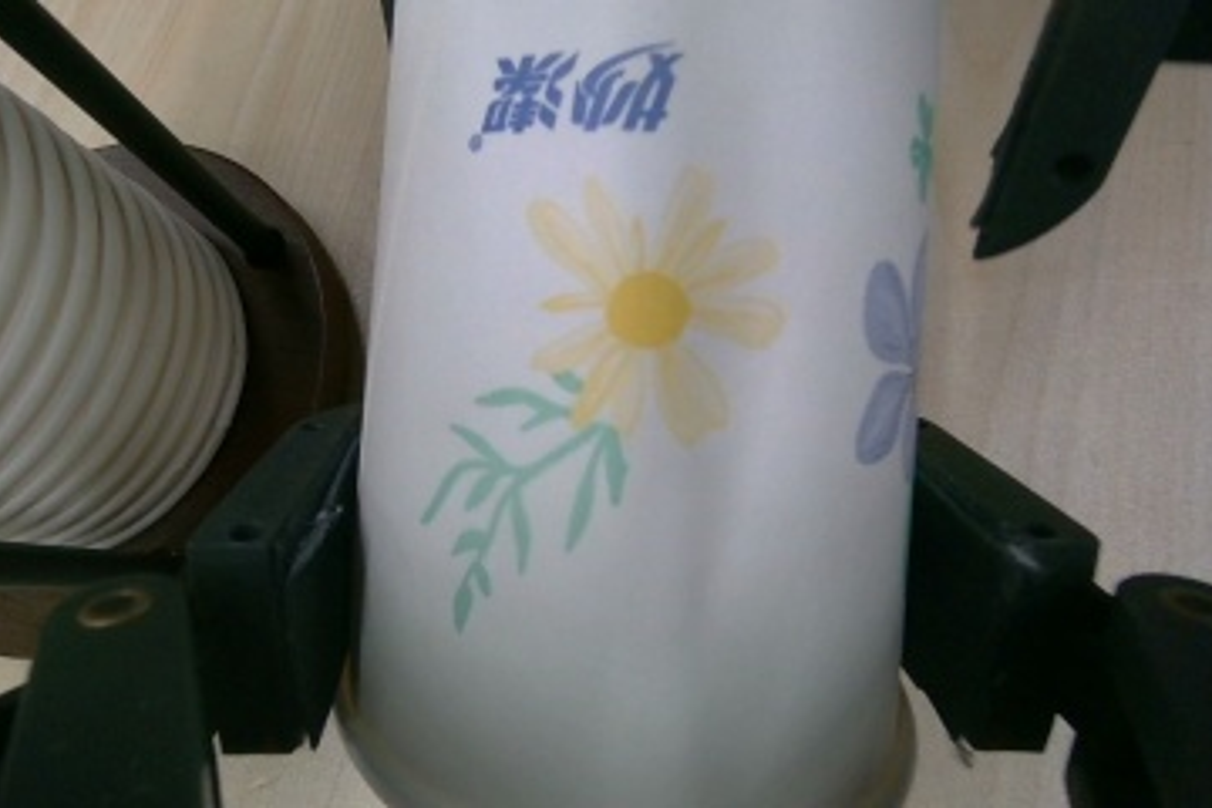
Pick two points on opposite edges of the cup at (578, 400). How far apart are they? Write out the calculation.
Physical span ~ 4.4 cm
Edges: (369, 394), (914, 412)
Span in pixels = sqrt((914 - 369)**2 + (412 - 394)**2) = 545 px
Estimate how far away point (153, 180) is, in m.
0.152
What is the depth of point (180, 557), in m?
0.130
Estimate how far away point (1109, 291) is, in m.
0.128
